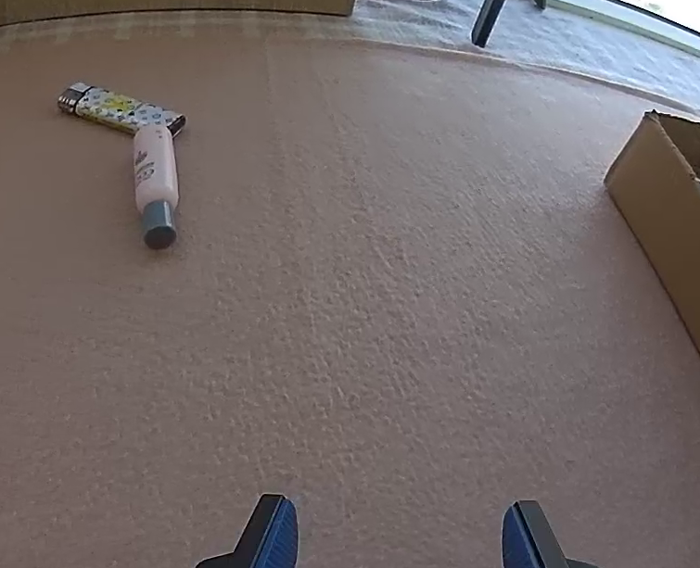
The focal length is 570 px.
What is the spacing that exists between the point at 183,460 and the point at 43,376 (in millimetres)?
67

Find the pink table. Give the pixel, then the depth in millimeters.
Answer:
[306, 331], 235 millimeters

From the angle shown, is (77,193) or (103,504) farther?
(77,193)

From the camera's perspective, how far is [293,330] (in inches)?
9.24

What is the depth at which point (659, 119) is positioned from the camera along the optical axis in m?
0.318

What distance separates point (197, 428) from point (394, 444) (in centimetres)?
7.5

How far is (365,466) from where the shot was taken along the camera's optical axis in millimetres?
202

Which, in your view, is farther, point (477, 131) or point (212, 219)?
point (477, 131)

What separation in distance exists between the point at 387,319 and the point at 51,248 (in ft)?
0.516

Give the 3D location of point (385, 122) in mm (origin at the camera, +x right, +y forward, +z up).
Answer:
(20, 344, 100)

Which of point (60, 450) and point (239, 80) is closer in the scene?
point (60, 450)

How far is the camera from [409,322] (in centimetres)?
24.8

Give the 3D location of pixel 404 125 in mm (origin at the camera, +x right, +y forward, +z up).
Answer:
(33, 346, 99)

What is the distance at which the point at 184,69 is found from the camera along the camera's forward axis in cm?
34.5

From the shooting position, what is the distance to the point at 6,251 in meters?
0.231

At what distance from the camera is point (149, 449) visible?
0.190 metres

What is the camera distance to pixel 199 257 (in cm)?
24.9

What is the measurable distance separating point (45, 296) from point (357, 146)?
186mm
